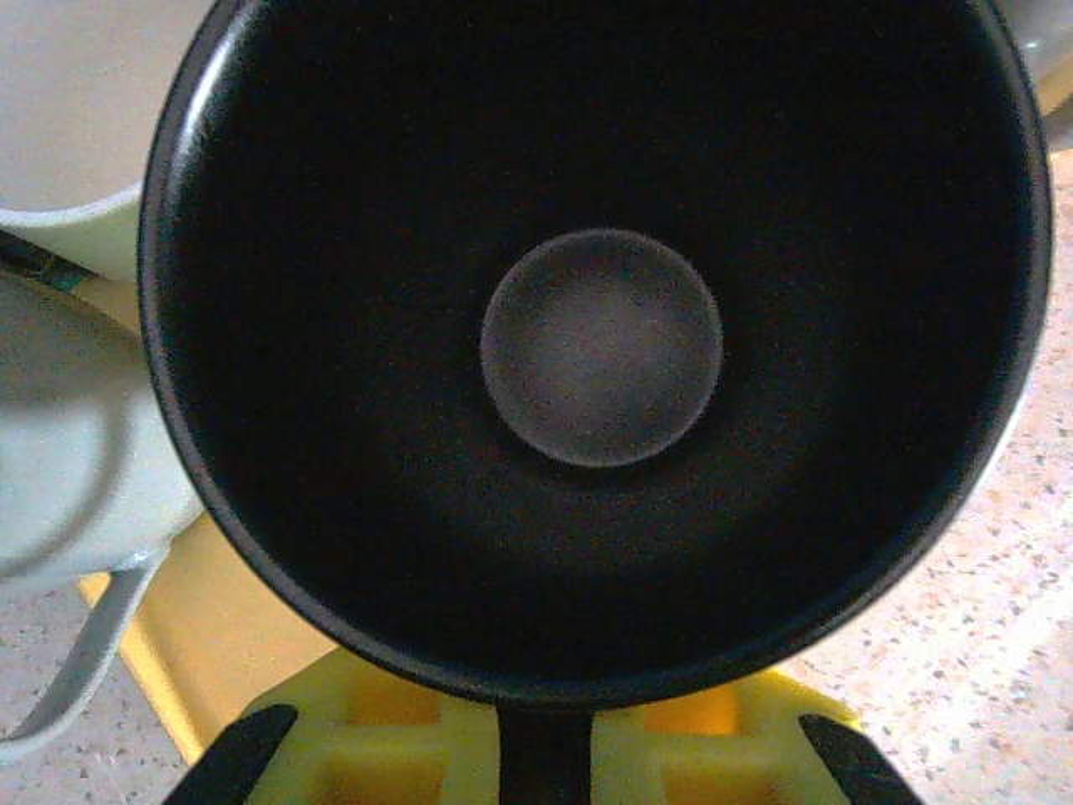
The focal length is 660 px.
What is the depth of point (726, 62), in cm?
8.0
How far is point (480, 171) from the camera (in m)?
0.099
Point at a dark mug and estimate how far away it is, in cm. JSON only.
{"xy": [590, 336], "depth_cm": 12.1}
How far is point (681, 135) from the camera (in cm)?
9.3
